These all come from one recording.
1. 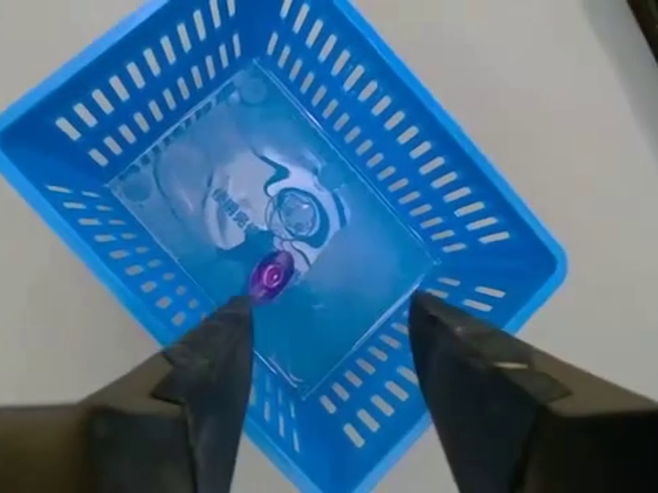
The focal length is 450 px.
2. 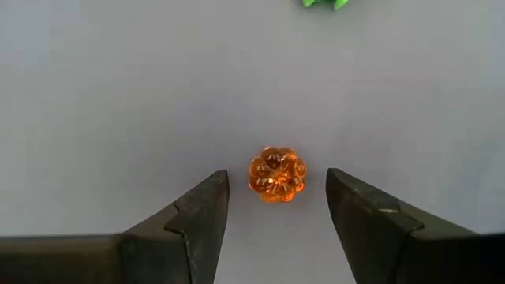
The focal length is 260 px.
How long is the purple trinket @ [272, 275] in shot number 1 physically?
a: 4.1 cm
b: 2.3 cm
b
